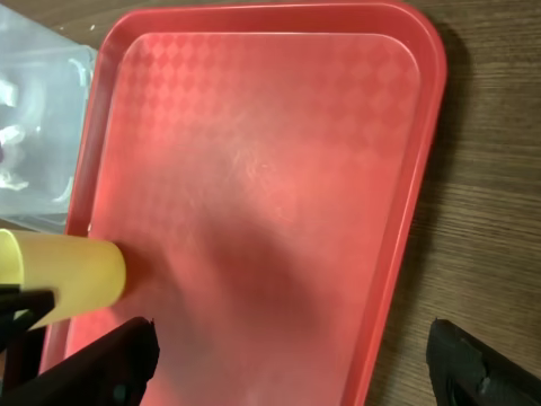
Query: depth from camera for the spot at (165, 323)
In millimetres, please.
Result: 298 mm
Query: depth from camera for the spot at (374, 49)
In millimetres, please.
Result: 218 mm
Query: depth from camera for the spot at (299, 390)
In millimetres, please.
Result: 234 mm
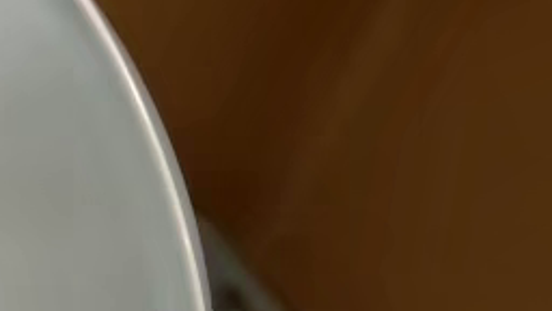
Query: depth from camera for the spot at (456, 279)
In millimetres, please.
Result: 540 mm
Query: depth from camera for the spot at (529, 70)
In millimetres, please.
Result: 488 mm
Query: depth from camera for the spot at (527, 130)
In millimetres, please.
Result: 495 mm
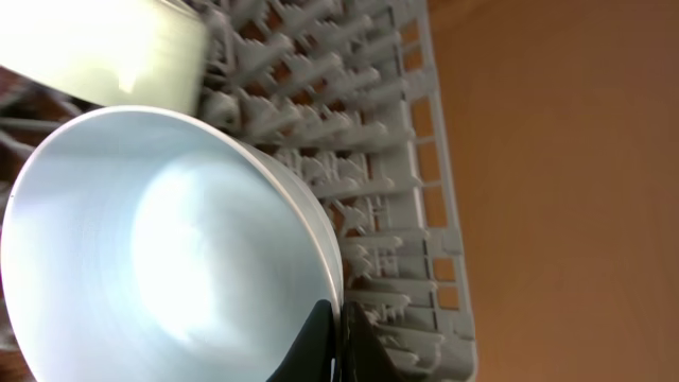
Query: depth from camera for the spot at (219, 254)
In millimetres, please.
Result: 145 mm
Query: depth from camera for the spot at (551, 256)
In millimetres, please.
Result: 393 mm
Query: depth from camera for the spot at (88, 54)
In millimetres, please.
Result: 133 mm
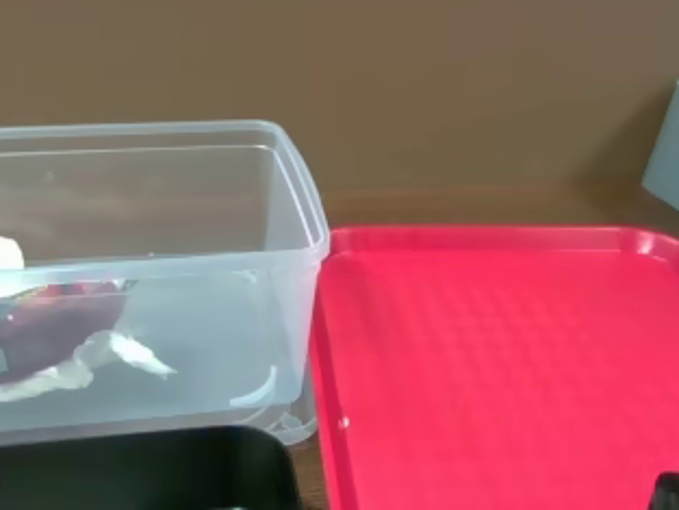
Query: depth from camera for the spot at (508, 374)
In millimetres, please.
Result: 411 mm
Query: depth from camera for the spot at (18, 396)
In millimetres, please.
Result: 328 mm
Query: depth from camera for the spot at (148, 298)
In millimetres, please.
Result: 307 mm
